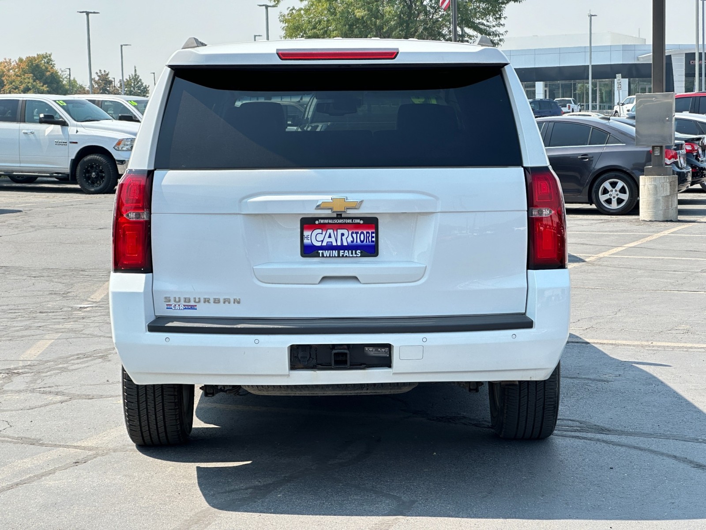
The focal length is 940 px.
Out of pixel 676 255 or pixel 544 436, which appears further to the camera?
pixel 676 255

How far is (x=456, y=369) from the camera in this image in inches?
157

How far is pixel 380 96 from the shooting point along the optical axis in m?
4.12

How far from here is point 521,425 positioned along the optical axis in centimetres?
468

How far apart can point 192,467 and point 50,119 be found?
1682 cm

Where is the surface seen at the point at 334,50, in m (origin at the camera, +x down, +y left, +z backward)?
(-0.93, 0.08, -4.08)

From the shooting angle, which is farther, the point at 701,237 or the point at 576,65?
the point at 576,65

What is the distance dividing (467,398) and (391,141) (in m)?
2.21

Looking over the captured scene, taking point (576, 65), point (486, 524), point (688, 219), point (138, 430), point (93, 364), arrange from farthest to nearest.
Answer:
point (576, 65) > point (688, 219) > point (93, 364) > point (138, 430) > point (486, 524)

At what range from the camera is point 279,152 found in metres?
4.03

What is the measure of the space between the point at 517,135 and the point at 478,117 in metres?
0.19

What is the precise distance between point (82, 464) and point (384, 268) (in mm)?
1798

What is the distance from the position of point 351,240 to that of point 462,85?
0.86 m

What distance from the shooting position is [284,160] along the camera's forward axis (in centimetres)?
401

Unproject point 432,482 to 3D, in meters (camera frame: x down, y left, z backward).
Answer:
(0.98, -0.36, -4.25)

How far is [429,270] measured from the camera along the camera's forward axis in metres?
4.02

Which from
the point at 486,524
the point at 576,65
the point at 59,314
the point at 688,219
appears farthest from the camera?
the point at 576,65

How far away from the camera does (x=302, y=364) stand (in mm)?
4012

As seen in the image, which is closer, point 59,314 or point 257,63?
point 257,63

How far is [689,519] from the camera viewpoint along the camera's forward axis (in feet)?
12.5

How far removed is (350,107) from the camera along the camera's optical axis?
13.4ft

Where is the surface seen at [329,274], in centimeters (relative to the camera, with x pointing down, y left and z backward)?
(4, 10, -400)

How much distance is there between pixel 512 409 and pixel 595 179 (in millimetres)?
12122
